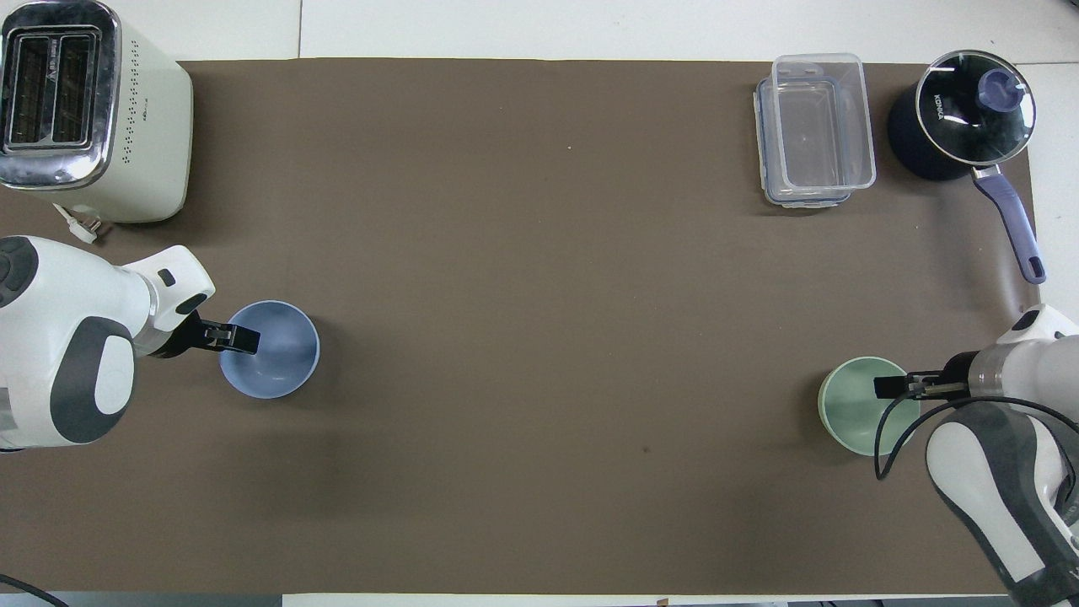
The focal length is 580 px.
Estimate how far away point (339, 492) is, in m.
0.829
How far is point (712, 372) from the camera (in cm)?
84.7
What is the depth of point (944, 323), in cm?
84.9
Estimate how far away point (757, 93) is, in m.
0.883
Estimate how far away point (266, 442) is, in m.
0.832
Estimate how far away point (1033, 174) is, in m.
0.877
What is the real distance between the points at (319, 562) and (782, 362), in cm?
72.5
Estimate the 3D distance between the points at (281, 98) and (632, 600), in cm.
90.8
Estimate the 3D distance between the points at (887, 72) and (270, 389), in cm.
104.1
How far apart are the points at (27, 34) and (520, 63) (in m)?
0.640
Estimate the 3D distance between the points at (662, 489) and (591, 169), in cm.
48.5
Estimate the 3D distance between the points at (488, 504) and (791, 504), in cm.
43.0
